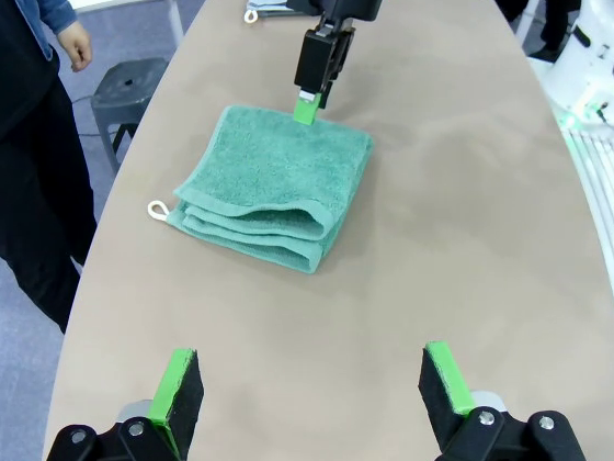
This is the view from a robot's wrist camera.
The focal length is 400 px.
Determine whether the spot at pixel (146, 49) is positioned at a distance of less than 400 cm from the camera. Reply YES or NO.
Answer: YES
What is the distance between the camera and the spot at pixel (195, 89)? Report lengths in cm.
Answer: 52.6
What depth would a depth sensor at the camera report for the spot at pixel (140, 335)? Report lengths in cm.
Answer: 34.9
